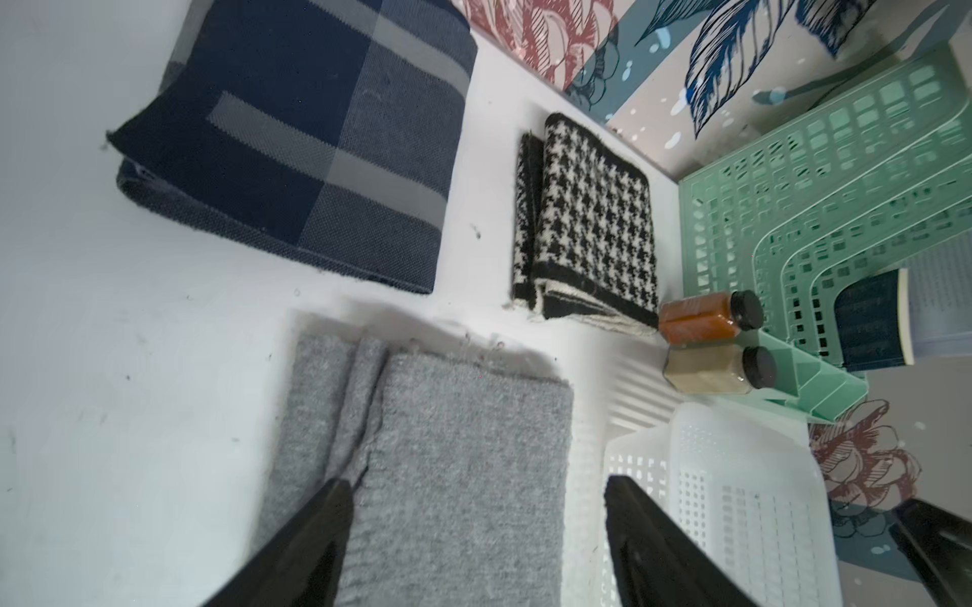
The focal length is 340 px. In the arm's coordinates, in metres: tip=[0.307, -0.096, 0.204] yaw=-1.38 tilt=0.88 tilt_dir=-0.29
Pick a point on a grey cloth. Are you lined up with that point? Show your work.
Grey cloth: at (443, 435)
Where the gripper would land if lowered vertically: (370, 440)
Gap right in the image ≈ 0.053 m
Gap up in the image ≈ 0.001 m
Image right, in the arm's axes = (cos(yaw), sin(yaw)) = (cos(-1.38), sin(-1.38)) = (0.190, -0.982)
Image up, in the arm's axes = (-sin(yaw), cos(yaw)) = (0.982, 0.190)
Move = gap right · image right + gap up · image up = 0.053 · (0.190, -0.982) + 0.001 · (0.982, 0.190) = (0.011, -0.052) m
Goal = tip + move = (0.307, -0.096) + (0.011, -0.052) = (0.318, -0.148) m
Length of the move = √(0.011² + (-0.052)²) = 0.053 m
Lined up (within 0.02 m)? 0.053 ≥ 0.02, so no
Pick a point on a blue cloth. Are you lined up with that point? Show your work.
Blue cloth: at (291, 144)
Where the gripper would land if lowered vertically: (370, 440)
Gap right in the image ≈ -0.069 m
Gap up in the image ≈ 0.200 m
Image right, in the arm's axes = (cos(yaw), sin(yaw)) = (cos(-1.38), sin(-1.38)) = (0.190, -0.982)
Image up, in the arm's axes = (-sin(yaw), cos(yaw)) = (0.982, 0.190)
Move = gap right · image right + gap up · image up = -0.069 · (0.190, -0.982) + 0.200 · (0.982, 0.190) = (0.183, 0.106) m
Goal = tip + move = (0.307, -0.096) + (0.183, 0.106) = (0.490, 0.010) m
Length of the move = √(0.183² + 0.106²) = 0.211 m
Lined up (within 0.02 m)? 0.211 ≥ 0.02, so no
